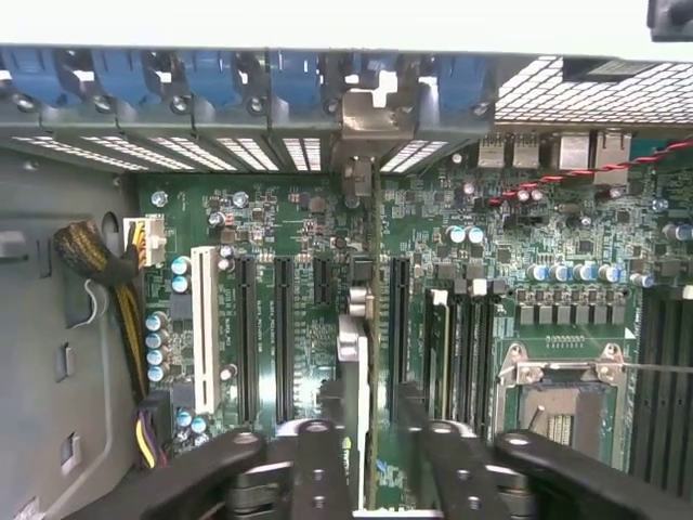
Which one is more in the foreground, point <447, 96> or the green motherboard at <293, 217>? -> point <447, 96>
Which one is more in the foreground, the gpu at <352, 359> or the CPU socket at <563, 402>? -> gpu
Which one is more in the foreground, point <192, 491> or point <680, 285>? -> point <192, 491>
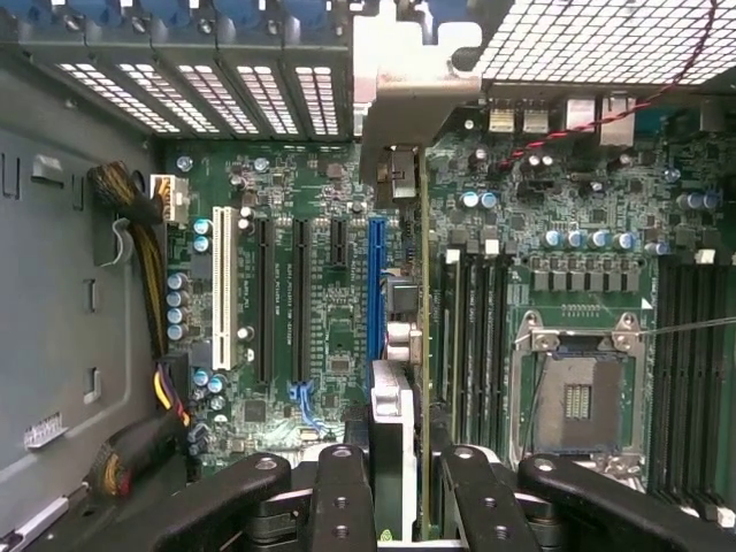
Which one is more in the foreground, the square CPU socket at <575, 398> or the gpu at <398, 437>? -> gpu
